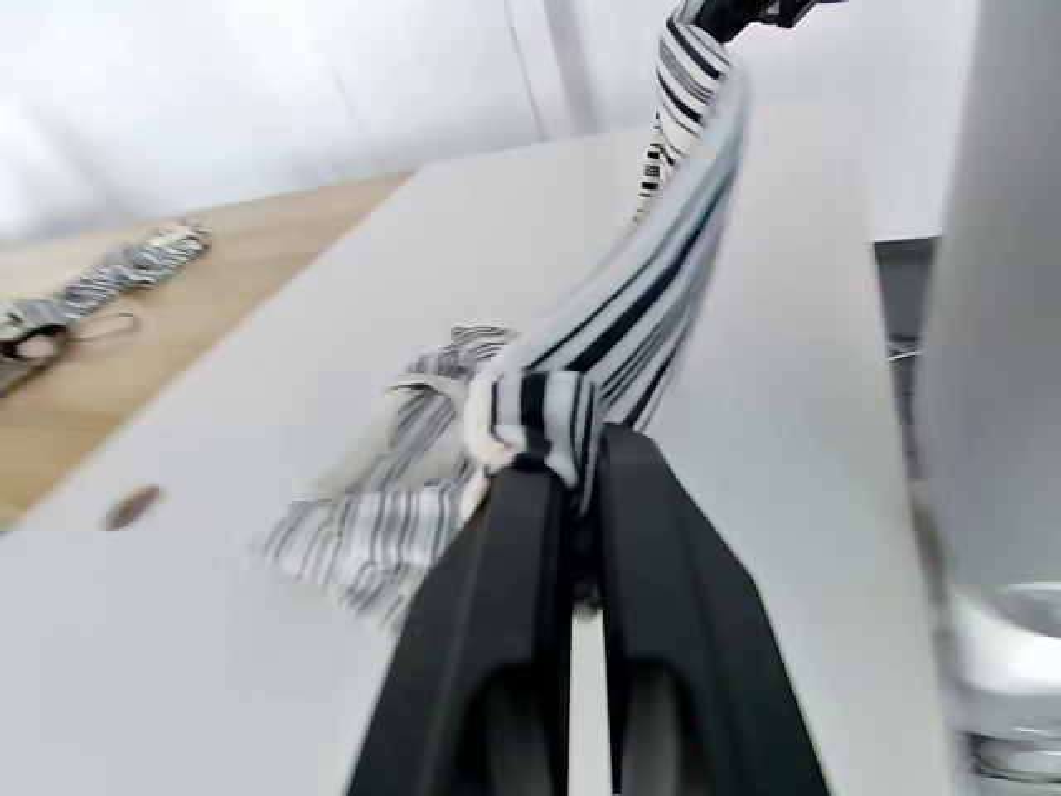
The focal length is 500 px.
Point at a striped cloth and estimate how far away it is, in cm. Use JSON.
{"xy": [503, 398], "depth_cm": 8.4}
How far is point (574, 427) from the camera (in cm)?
8.2
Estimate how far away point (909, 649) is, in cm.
21.1
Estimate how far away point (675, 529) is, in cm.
6.6
